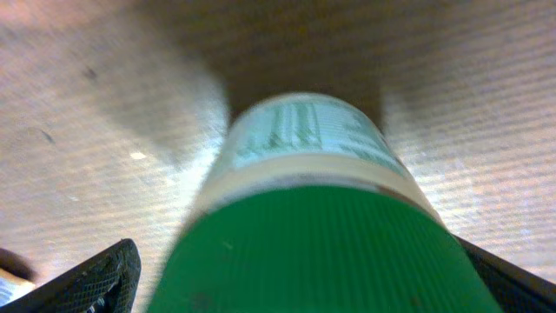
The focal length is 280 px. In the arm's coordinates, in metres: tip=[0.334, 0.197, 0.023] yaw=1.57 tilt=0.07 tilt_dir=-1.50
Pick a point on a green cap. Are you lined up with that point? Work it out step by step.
Green cap: pixel (315, 249)
Going straight down, the gripper lands at: (280, 199)
Gap right in the image ≈ 0.010 m
Gap up in the image ≈ 0.038 m (measured in the arm's xy plane; from this camera angle, the point appears below the landing spot)
Image right, in the arm's axes = (cos(yaw), sin(yaw)) = (cos(1.57), sin(1.57)) = (0.001, 1.000)
Image up, in the arm's axes = (-sin(yaw), cos(yaw)) = (-1.000, 0.001)
Move = gap right · image right + gap up · image up = 0.010 · (0.001, 1.000) + 0.038 · (-1.000, 0.001) = (-0.038, 0.010) m
Goal = tip + move = (0.334, 0.197) + (-0.038, 0.010) = (0.296, 0.207) m
Length of the move = √((-0.038)² + 0.010²) = 0.039 m
Lined up (within 0.02 m)? 0.039 ≥ 0.02, so no
